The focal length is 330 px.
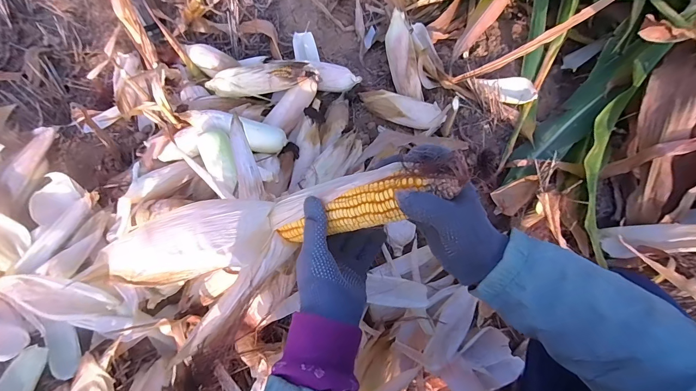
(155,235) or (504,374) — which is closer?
(155,235)

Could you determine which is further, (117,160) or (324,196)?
(117,160)

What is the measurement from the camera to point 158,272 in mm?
302

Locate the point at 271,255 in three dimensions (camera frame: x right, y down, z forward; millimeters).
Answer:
(-88, 68, 372)

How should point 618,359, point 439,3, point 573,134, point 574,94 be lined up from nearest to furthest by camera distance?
1. point 618,359
2. point 573,134
3. point 574,94
4. point 439,3

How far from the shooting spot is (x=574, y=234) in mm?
709

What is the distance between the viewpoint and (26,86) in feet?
2.914

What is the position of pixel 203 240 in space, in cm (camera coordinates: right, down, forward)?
(-13.9, 4.3, 31.3)

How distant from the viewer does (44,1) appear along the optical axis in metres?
1.118

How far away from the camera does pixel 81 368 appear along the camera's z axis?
0.572 meters

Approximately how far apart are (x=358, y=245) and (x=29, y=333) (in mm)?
740

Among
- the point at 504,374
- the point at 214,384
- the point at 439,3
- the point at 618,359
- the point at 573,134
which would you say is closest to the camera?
the point at 618,359

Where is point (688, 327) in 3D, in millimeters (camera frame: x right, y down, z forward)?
(269, 104, 258)

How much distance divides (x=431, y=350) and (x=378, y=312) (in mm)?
114

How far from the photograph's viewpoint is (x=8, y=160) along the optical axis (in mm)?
781

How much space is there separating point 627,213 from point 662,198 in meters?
0.067

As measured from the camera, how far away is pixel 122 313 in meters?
0.651

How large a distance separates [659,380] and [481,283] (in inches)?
5.41

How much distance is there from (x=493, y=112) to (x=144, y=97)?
930mm

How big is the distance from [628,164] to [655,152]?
7.1cm

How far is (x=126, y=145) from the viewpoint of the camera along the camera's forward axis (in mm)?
876

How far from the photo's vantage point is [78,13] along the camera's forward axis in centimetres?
110.9
